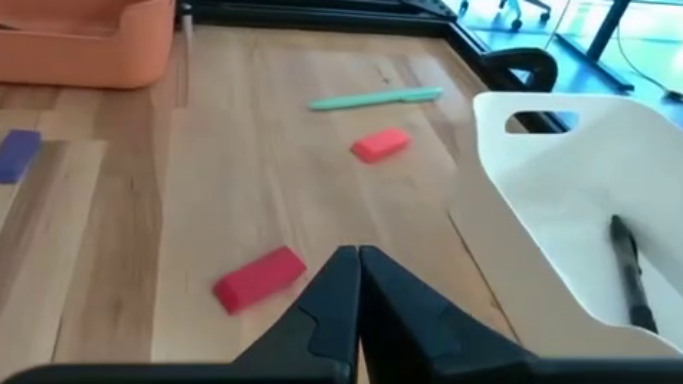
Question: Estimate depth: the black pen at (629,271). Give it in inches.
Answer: Approximately 11.8 in.

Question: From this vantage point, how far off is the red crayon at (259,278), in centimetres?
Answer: I'd estimate 25.1 cm.

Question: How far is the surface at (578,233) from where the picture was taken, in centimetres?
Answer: It's 33.1 cm away.

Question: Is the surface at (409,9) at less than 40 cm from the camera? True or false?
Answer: False

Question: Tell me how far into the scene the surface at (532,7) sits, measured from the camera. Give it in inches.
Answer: Around 139.6 in.

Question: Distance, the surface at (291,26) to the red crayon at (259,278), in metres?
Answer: About 0.367 m.

